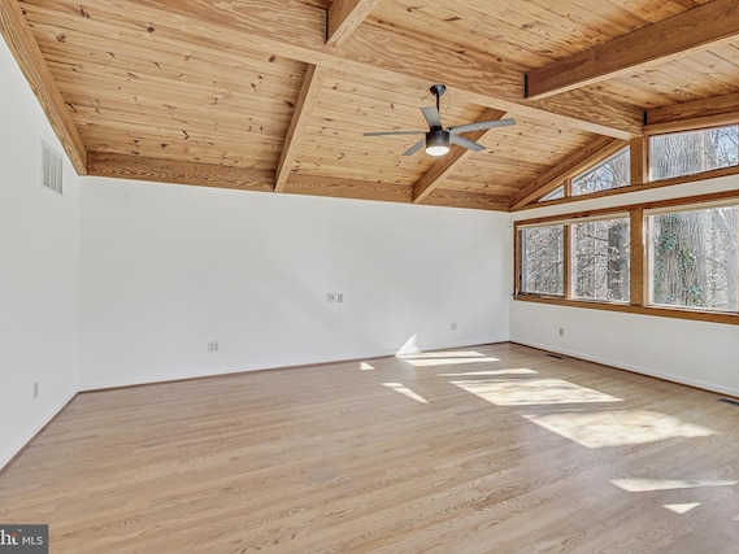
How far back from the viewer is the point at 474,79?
3.32 m

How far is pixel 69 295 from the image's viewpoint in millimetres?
3731

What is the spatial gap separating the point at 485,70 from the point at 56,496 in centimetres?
427

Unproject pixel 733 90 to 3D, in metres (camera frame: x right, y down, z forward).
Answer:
(3.58, -1.84, 3.77)

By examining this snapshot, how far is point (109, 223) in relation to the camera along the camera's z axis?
163 inches

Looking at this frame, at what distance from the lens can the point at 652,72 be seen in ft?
11.6

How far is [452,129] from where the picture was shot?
312 cm

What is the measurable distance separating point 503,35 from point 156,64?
9.03 feet

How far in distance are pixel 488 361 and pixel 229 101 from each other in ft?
14.4

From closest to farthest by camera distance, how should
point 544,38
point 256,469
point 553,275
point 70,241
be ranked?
1. point 256,469
2. point 544,38
3. point 70,241
4. point 553,275

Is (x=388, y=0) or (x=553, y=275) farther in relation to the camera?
(x=553, y=275)

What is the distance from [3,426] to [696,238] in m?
6.36

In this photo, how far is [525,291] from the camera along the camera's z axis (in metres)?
6.54

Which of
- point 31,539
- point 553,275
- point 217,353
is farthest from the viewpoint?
point 553,275

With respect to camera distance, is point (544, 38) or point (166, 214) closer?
point (544, 38)

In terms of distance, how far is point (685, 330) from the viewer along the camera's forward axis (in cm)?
430

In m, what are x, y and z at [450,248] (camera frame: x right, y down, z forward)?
(1.29, -0.45, 6.18)

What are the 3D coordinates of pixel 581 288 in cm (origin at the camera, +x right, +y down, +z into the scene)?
(310, 17, 565)

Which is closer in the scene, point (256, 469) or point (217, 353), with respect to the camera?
point (256, 469)

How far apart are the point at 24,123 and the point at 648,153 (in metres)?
6.14

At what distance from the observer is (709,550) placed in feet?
5.84

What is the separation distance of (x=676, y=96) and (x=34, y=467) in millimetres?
6444

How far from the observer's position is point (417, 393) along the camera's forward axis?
157 inches
